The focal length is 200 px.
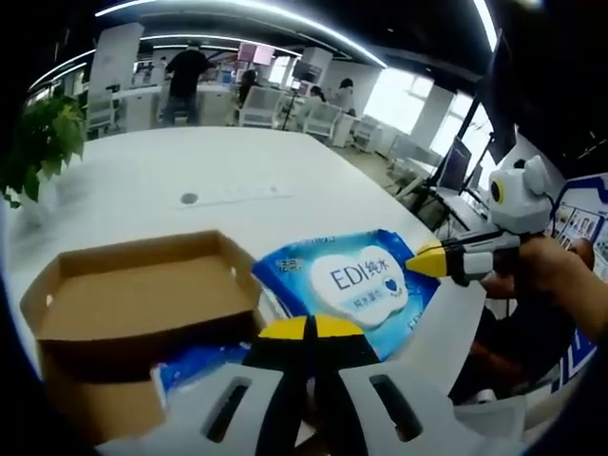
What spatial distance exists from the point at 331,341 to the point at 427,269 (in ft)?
0.512

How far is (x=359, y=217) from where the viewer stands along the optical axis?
0.539 meters

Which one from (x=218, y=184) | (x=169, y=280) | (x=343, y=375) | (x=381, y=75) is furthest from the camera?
(x=381, y=75)

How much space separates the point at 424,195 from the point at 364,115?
15.724 feet

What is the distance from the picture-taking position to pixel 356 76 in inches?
183.80

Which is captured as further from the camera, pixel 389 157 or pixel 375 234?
pixel 389 157

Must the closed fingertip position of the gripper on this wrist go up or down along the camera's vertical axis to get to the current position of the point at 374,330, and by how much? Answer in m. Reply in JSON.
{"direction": "down", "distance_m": 0.030}

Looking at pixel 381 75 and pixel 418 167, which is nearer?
pixel 418 167

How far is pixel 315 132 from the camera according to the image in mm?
2761

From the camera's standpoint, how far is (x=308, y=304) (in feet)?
0.420

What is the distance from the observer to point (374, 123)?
4166 millimetres

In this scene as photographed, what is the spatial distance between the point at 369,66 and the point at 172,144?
20.213 feet

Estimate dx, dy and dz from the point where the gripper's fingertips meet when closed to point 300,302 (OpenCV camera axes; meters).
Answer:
(-0.005, 0.000, 0.003)

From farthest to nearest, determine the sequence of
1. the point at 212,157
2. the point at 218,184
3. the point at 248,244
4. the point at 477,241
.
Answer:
the point at 212,157, the point at 218,184, the point at 248,244, the point at 477,241

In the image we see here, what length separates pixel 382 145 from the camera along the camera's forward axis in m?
4.620

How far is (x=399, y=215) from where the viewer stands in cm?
64.3

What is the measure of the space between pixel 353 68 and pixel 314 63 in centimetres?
119.5

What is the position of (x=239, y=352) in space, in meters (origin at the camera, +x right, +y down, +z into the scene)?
(-0.071, 0.126, 0.162)

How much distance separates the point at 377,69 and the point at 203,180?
6080 mm

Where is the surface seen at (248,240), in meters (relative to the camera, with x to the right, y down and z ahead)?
(-0.113, 0.026, 0.347)

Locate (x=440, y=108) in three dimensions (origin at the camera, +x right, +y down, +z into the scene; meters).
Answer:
(2.982, -2.724, 3.341)

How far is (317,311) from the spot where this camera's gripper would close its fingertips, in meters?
0.010

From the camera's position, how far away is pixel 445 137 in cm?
347.5

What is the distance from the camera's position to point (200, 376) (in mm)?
125

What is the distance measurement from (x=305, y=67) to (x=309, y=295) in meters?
3.932

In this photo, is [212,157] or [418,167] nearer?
[212,157]

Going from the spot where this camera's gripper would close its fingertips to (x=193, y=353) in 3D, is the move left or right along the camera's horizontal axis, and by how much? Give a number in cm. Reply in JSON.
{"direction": "left", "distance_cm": 11.0}
